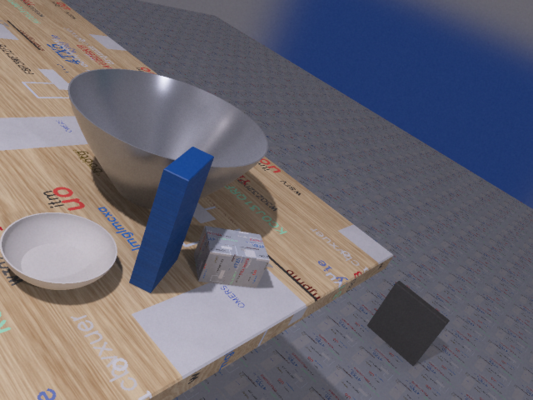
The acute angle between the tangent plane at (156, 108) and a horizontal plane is 58°.
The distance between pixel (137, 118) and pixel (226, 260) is 27 cm.
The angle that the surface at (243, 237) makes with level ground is 0°.
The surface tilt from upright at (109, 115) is 34°.
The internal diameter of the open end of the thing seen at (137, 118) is 24 cm.
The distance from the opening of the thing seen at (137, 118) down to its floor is 11 cm.
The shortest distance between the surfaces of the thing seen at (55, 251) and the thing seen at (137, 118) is 6 cm.
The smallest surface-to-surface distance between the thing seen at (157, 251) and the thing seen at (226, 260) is 2 cm.
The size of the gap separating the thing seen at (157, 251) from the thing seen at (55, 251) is 2 cm.
